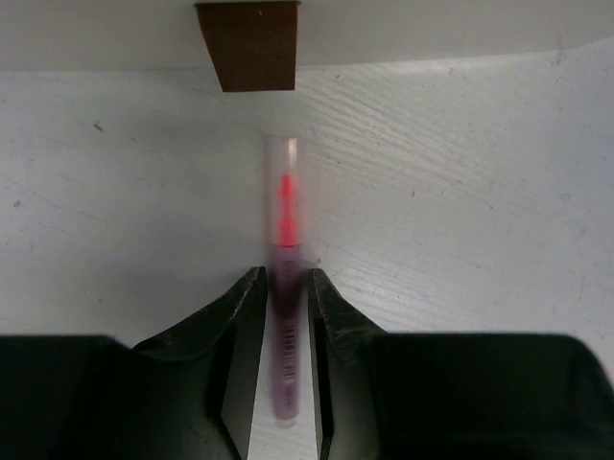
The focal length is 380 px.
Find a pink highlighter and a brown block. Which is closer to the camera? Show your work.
Pink highlighter: at (286, 258), depth ~ 14.9 cm
Brown block: at (250, 37), depth ~ 7.9 cm
Comparison: 7.9 < 14.9
Closer: brown block
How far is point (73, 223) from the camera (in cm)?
14.3
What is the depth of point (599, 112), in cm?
14.4
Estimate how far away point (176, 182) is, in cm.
14.1
